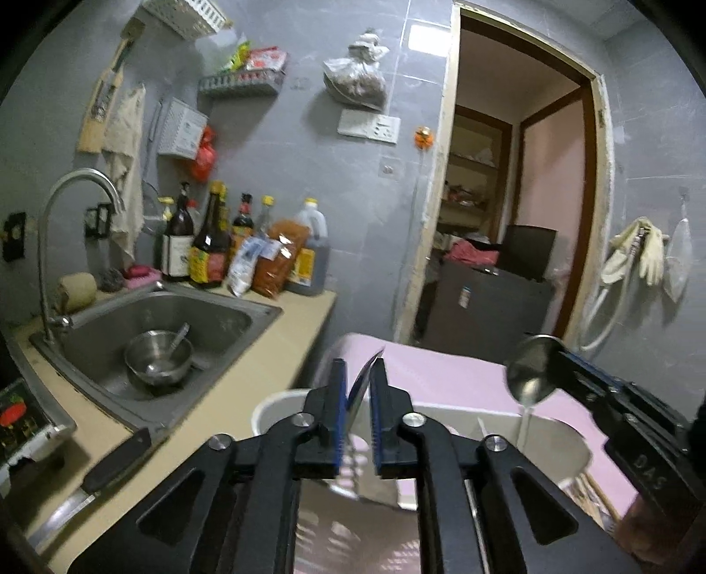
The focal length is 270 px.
1. How far is the surface at (148, 424) from me, looking through this camera, in millimetres? Reply in plain English.
Approximately 186 mm.
2. Quick one: depth of the surface at (562, 405), in millimetres? Reply in plain English.
About 354 mm.
3. What's the distance to the surface at (349, 330) from the camera position, in millimetres? Reply in plain English.
Around 836 mm.
4. how far apart the surface at (172, 433) and the surface at (349, 330)
(Unit: millimetres) Reply in plain English.
The distance is about 661 mm.
5. At what distance from the camera does the surface at (347, 73) appear, in millimetres? Reply in plain English.
Approximately 550 mm.
